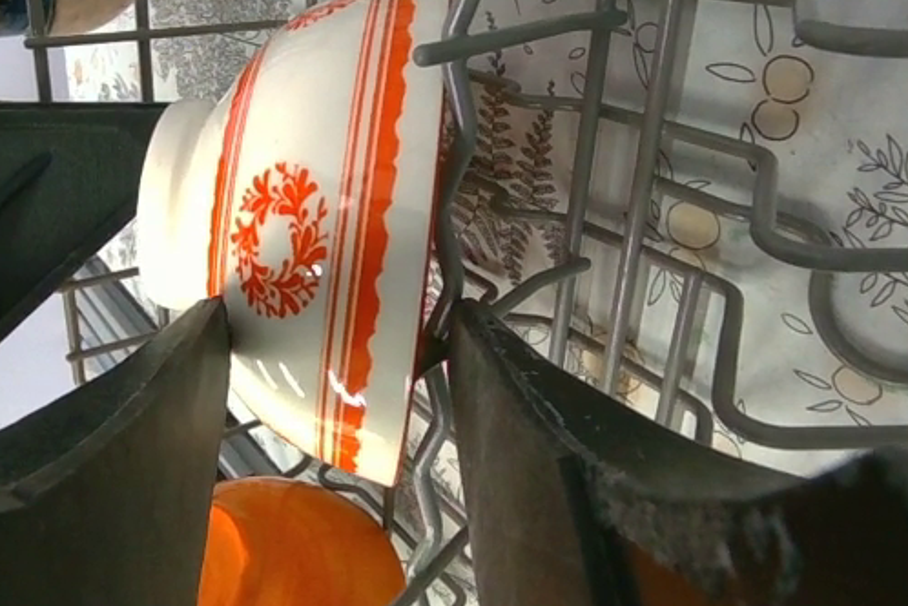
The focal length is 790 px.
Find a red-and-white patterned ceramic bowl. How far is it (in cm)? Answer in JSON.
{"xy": [287, 181], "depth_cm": 13.6}
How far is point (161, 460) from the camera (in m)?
0.090
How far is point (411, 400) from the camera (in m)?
0.136
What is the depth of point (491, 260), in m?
0.226
